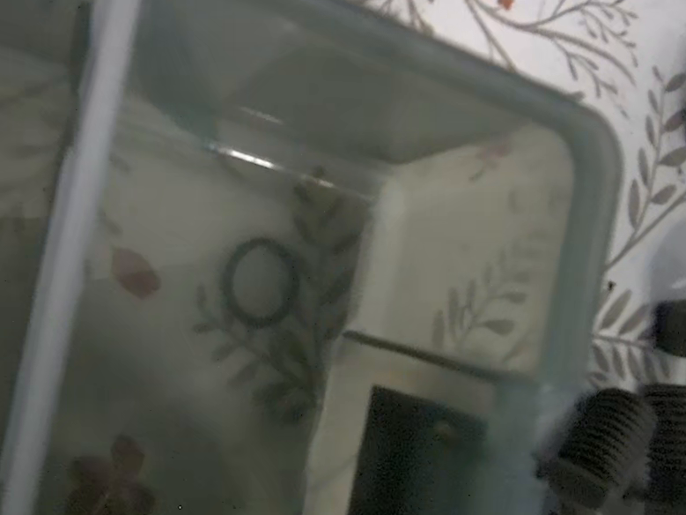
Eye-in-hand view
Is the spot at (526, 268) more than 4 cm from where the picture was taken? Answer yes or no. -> Yes
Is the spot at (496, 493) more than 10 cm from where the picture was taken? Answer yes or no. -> No
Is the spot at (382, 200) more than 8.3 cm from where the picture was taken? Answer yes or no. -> Yes
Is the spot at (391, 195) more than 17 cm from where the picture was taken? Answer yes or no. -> No
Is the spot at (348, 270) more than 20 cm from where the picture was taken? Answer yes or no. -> No
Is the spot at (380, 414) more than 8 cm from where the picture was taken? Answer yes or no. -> Yes
